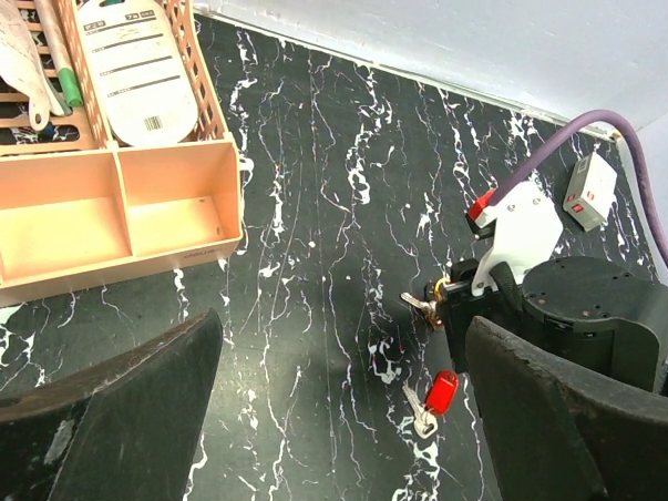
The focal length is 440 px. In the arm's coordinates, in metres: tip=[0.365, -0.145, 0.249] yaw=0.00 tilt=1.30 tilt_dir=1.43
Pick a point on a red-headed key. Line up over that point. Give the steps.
Red-headed key: at (440, 390)
Where the gripper would land: (210, 394)
Gap right in the image ≈ 0.219 m
Gap up in the image ≈ 0.014 m
Image right, in the arm's axes = (cos(yaw), sin(yaw)) = (cos(0.00), sin(0.00)) = (1.000, 0.000)
Image up, in the arm's axes = (-sin(yaw), cos(yaw)) = (0.000, 1.000)
Move = gap right × image right + gap up × image up = 0.219 × (1.000, 0.000) + 0.014 × (0.000, 1.000) = (0.219, 0.014) m
Goal = tip + move = (0.365, -0.145) + (0.219, 0.014) = (0.584, -0.131) m
Length of the move = √(0.219² + 0.014²) = 0.219 m
Lined up before the move (within 0.02 m)? 0.219 ≥ 0.02, so no
